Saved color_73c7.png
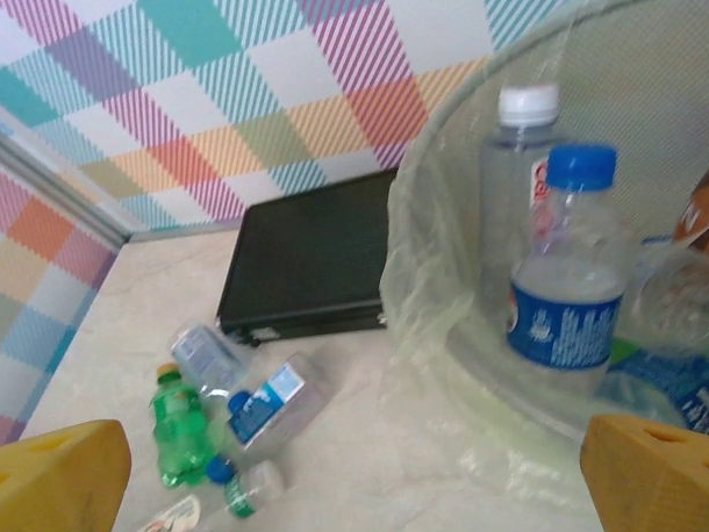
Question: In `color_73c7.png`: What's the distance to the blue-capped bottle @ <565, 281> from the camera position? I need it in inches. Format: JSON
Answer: {"value_in": 9.2}

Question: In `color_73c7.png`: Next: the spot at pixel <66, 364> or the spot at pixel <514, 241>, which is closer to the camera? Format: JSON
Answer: {"value": "spot at pixel <514, 241>"}

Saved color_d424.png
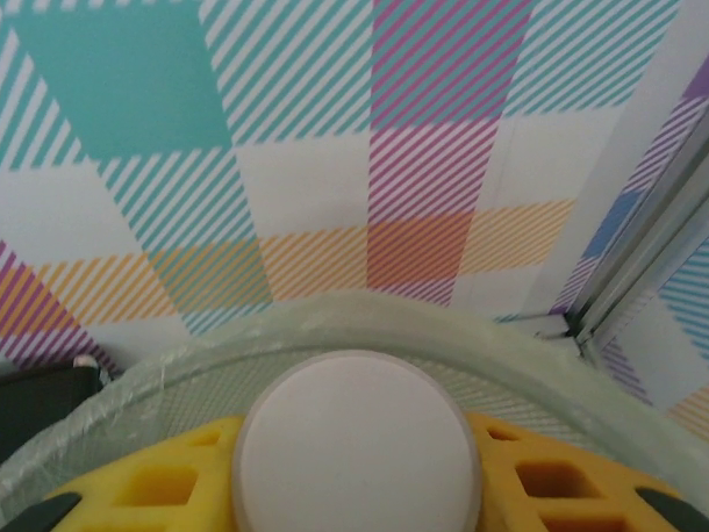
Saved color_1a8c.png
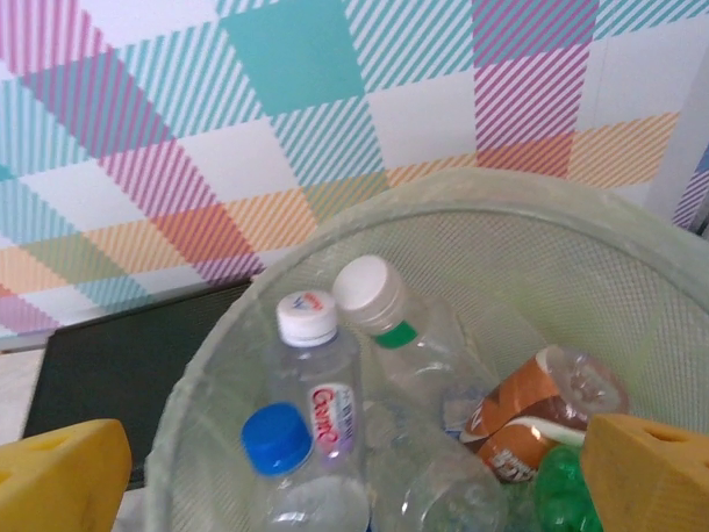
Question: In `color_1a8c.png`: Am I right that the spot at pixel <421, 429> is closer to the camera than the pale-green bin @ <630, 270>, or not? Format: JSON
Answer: {"value": false}

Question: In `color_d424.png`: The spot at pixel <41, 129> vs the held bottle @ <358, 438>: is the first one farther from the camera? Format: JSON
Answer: {"value": true}

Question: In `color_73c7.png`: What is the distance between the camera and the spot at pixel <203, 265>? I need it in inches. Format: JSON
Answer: {"value_in": 29.5}

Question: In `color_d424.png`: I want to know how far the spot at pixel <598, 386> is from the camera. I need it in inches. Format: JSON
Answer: {"value_in": 5.6}

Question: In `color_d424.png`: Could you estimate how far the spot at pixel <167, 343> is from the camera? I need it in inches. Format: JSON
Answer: {"value_in": 17.7}

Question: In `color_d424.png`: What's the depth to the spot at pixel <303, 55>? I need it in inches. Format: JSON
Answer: {"value_in": 9.8}

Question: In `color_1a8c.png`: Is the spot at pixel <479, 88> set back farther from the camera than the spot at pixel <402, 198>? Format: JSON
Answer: {"value": true}

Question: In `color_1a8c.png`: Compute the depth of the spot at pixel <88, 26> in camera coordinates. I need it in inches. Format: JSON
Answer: {"value_in": 12.7}

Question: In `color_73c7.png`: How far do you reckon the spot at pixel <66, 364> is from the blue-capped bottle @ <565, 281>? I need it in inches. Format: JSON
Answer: {"value_in": 31.7}

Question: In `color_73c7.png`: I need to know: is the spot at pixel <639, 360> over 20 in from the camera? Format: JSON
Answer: {"value": false}

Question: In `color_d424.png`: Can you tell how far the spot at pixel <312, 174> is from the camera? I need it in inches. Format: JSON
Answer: {"value_in": 12.4}

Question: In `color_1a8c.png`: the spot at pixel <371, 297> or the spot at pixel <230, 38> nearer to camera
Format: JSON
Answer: {"value": "spot at pixel <371, 297>"}

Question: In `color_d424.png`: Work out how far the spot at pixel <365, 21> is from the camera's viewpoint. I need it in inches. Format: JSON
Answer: {"value_in": 9.4}

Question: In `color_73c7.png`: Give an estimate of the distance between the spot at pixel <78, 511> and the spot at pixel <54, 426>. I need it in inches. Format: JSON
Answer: {"value_in": 30.0}

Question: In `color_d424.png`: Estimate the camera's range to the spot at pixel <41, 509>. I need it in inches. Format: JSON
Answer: {"value_in": 2.3}

